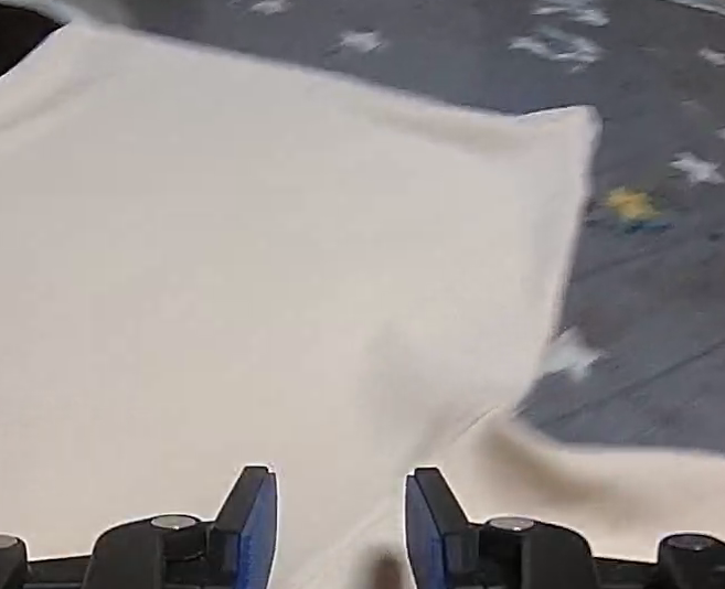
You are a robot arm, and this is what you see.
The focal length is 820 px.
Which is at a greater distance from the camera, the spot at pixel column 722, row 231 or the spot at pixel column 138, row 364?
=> the spot at pixel column 722, row 231
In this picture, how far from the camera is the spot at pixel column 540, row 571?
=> 8.5 cm
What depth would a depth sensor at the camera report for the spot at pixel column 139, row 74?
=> 37.8 cm
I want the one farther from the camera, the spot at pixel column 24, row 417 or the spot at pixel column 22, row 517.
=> the spot at pixel column 24, row 417
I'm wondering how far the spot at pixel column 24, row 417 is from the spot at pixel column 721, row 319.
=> 23.5 cm
